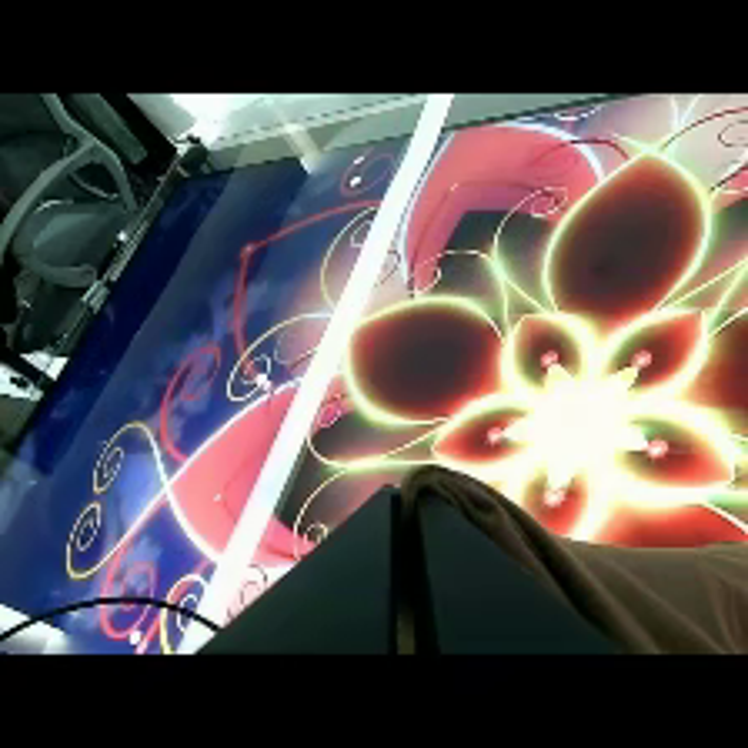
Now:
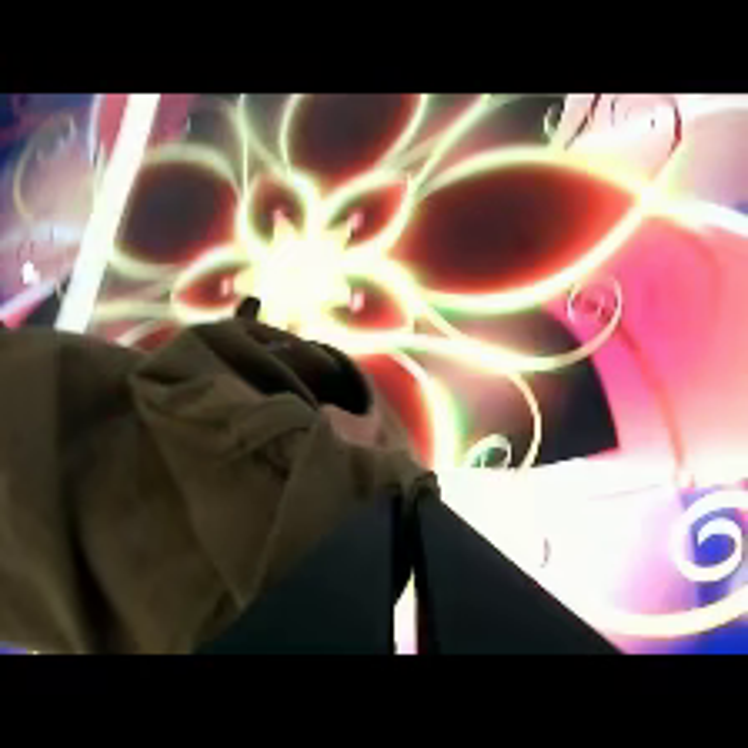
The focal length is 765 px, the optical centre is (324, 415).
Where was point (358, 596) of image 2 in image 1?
on the gripper
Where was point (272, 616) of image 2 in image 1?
on the gripper
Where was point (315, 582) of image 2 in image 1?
on the gripper
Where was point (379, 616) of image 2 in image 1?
on the gripper
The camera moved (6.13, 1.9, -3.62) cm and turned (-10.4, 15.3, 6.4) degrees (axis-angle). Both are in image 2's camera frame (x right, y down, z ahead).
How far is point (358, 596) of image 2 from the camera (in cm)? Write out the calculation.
In image 1: it moves with the camera, so can't triangulate
Estimated depth ≈ 11.3 cm
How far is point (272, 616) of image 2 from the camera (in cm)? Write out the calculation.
In image 1: it moves with the camera, so can't triangulate
Estimated depth ≈ 10.7 cm
